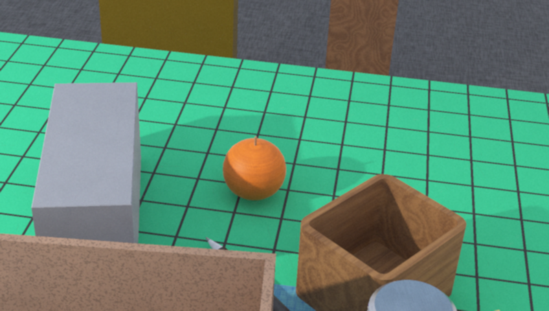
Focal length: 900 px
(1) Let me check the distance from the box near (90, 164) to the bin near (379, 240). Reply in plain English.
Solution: About 29.5 centimetres.
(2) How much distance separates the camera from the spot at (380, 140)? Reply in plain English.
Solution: I'd estimate 106.1 centimetres.
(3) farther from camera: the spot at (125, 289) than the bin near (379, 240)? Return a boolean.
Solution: False
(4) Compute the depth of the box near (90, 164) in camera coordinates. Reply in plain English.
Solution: That's 82.9 centimetres.
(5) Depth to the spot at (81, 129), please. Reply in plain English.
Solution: Roughly 87.5 centimetres.
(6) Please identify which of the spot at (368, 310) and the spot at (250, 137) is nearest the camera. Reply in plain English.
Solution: the spot at (368, 310)
